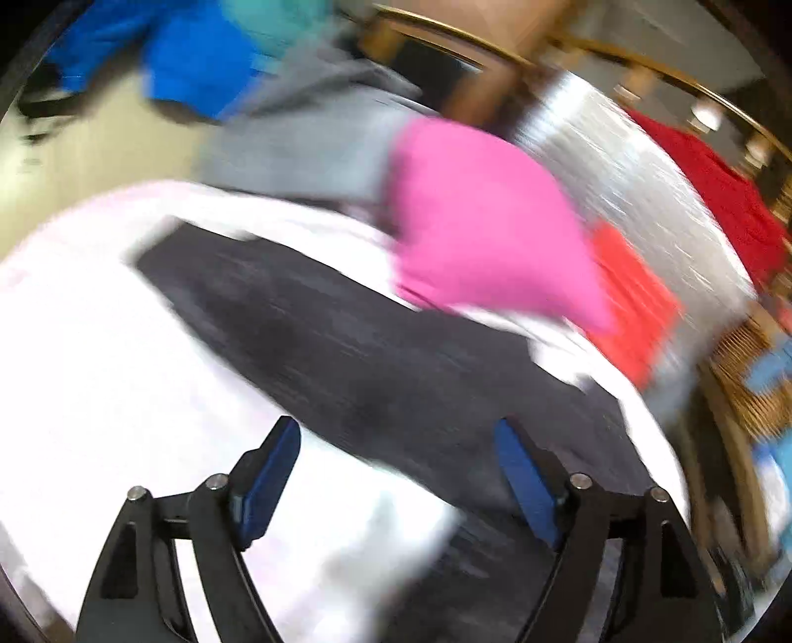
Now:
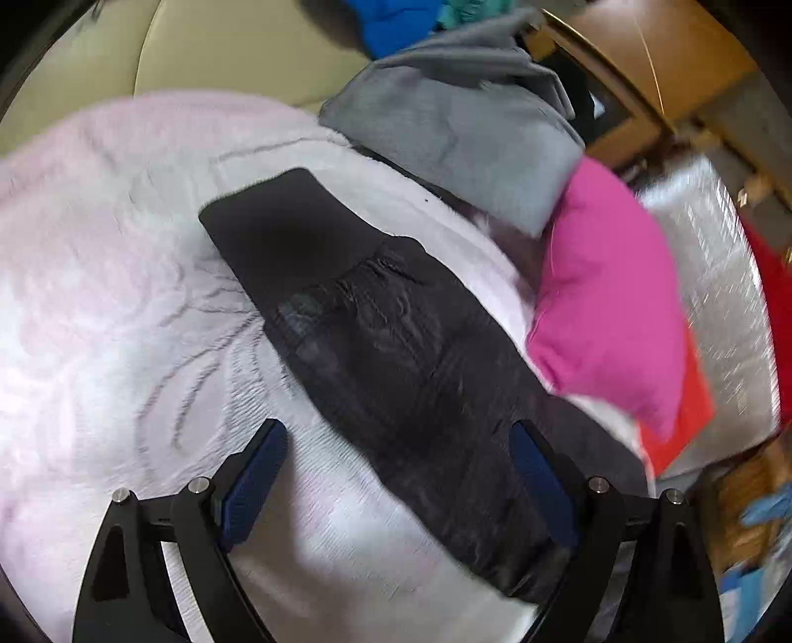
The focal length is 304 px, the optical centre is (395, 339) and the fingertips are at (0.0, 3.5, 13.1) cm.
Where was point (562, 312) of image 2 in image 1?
[425, 249]
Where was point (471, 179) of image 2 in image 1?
[309, 178]
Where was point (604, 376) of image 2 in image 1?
[491, 289]
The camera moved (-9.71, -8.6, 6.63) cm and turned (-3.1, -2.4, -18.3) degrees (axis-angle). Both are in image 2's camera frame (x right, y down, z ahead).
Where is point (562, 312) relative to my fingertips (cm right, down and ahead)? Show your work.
Same point in image 1: (425, 249)
Lens distortion: too large to triangulate
Estimated depth ~ 28.4 cm
Right of the camera ~ 17.4 cm
Down from the camera ~ -2.7 cm
From the fingertips = (right, down, depth) - fingertips = (17.4, -2.7, 28.4) - (0.0, 3.5, 13.1) = (17.4, -6.2, 15.3) cm
Is that point where the fingertips would close? no
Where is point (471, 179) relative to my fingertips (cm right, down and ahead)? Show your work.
Same point in image 1: (309, 178)
Lens distortion: too large to triangulate
Estimated depth ~ 26.0 cm
Right of the camera ~ 7.4 cm
Down from the camera ~ -15.6 cm
From the fingertips = (right, down, depth) - fingertips = (7.4, -15.6, 26.0) - (0.0, 3.5, 13.1) = (7.4, -19.1, 12.9) cm
Is that point where the fingertips would close? no
